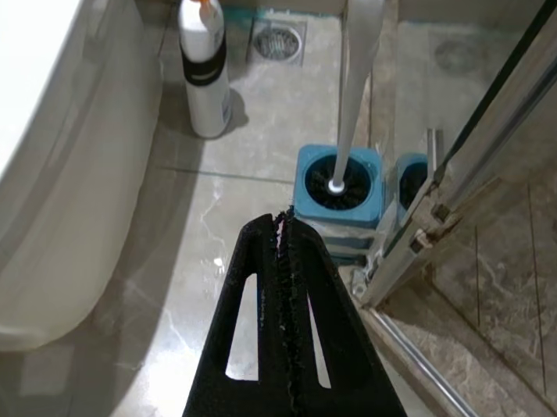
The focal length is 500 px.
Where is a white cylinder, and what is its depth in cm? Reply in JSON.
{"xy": [202, 19], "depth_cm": 61.9}
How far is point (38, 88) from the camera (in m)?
0.374
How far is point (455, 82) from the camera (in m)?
0.812
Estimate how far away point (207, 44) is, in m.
0.656
